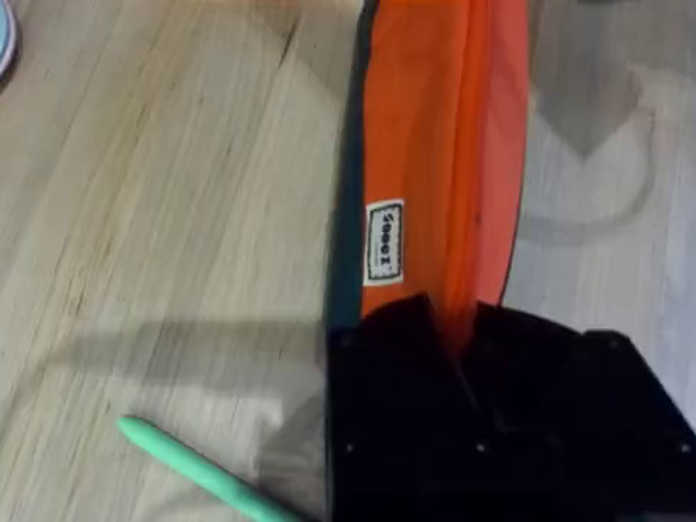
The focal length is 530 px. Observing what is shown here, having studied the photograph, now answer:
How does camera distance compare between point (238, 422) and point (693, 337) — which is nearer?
point (238, 422)

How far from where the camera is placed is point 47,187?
0.254m

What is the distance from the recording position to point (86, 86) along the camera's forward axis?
10.59 inches

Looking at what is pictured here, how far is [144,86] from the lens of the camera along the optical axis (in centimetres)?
27.3

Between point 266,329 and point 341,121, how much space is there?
0.118 metres

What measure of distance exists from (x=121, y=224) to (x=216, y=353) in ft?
0.262

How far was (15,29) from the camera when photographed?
26.0 cm

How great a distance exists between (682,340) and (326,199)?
0.198 meters

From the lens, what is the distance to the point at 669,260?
0.293m

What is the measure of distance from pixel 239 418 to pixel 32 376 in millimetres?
97

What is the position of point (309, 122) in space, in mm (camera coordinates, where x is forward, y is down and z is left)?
(282, -74, 21)

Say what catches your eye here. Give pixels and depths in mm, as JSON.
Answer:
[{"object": "green pen", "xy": [199, 467], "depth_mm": 228}]

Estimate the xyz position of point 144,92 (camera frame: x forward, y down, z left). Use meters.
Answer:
(0.273, -0.089, 0.107)

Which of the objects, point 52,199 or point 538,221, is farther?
point 538,221

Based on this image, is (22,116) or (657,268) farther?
(657,268)

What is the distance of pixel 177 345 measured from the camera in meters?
0.246

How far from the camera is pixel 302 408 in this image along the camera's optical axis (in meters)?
0.248

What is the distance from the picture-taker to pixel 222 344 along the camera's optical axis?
249 millimetres
